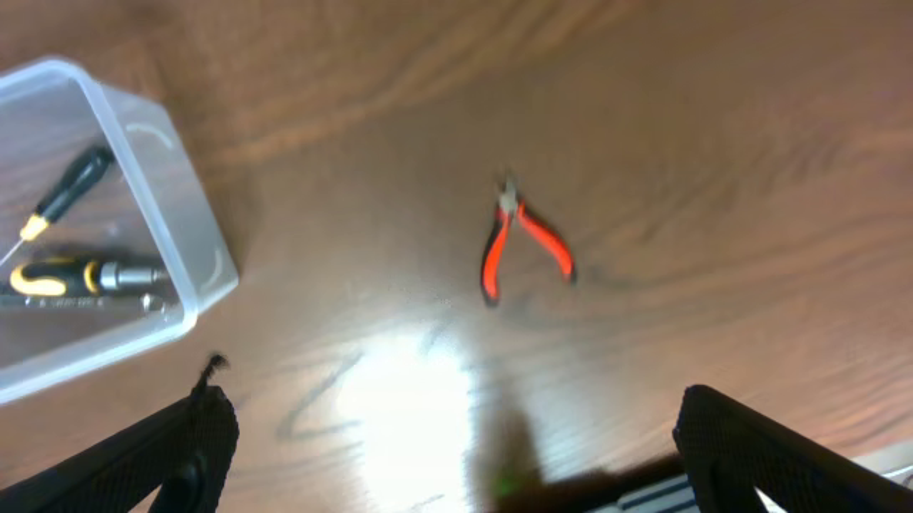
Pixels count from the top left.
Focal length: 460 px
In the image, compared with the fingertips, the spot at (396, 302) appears higher.
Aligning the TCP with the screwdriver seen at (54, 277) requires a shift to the left.
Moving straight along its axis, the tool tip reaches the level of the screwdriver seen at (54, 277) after 242 millimeters.
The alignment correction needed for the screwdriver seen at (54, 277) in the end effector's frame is 310 millimeters left and 93 millimeters down.
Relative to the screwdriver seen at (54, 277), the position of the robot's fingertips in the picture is lower.
